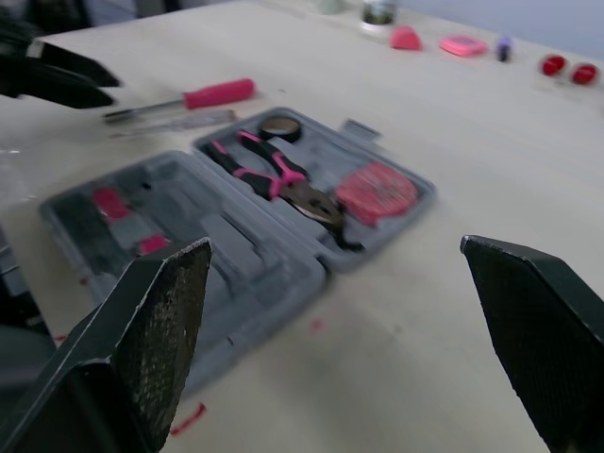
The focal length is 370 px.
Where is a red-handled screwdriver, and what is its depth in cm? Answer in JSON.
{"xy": [238, 90], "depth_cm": 42.1}
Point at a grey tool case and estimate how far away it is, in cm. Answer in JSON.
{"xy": [274, 259], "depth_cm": 24.5}
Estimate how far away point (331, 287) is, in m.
0.240
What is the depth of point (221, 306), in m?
0.220
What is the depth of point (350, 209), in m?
0.279
